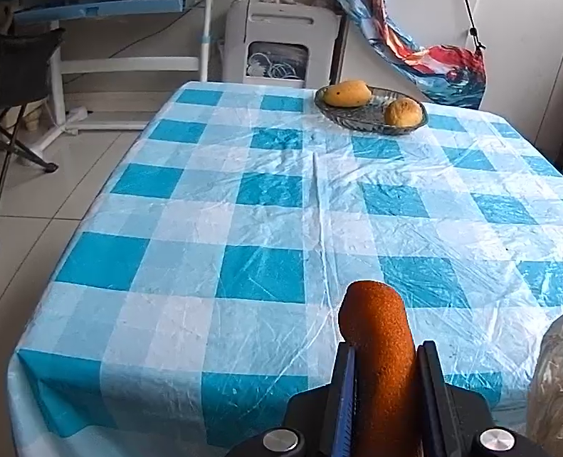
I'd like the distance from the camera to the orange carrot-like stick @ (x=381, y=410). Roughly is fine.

Roughly 0.10 metres from the viewpoint.

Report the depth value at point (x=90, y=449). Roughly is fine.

Approximately 0.22 metres.

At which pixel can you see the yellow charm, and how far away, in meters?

I can't tell, because I don't see any yellow charm.

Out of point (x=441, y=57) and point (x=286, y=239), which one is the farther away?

My answer is point (x=441, y=57).

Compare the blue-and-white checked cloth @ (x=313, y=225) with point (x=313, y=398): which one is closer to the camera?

That would be point (x=313, y=398).

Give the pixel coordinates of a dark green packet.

This image doesn't seem to have a dark green packet in it.

